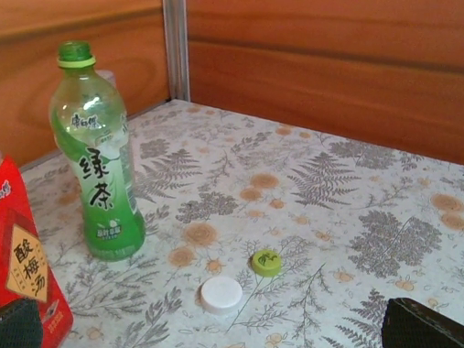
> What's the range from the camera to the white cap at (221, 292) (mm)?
The depth is 338 millimeters.
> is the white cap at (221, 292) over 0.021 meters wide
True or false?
true
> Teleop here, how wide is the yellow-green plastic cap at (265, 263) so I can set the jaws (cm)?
Best guess: 3.0 centimeters.
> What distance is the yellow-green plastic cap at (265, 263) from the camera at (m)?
About 0.369 meters from the camera.
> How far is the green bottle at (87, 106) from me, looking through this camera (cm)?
It's about 29.6 centimeters away.
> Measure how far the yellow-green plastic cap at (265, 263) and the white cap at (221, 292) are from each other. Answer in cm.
Approximately 6.1 centimeters.
